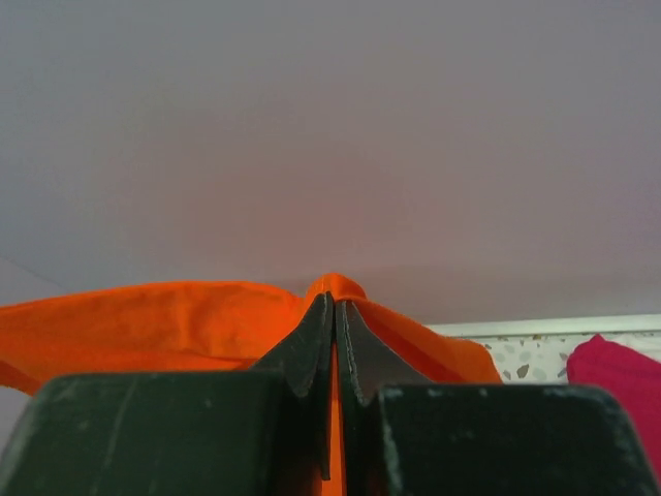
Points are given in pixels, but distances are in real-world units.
Input: how far away is pixel (534, 69) from pixel (431, 300)
Tell me briefly.
Output: Around 35.5 cm.
Input: I want to know how far pixel (402, 36) is from pixel (254, 189). Tell me briefly.
Output: Somewhere around 21.6 cm.
Input: What distance is pixel (254, 189) from the camera at? Tell me briefly.
Output: Around 41.8 cm.
Input: how far apart pixel (400, 469) and pixel (68, 242)
Answer in a sentence.
Output: That's roughly 70.4 cm.
Input: camera to pixel (402, 36) distance pls
Answer in a sentence.
Output: I'd estimate 26.1 cm.
Input: Identify whichever of pixel (400, 469) and pixel (431, 300) lies farther from the camera. Answer in a sentence.
Output: It would be pixel (431, 300).
Input: How far into the scene is pixel (68, 242), counting from the camera? Tell me briefly.
Output: Somewhere near 60.1 cm.
Input: Let me know the depth of pixel (534, 69). Tell me briefly.
Output: 26.4 cm from the camera.
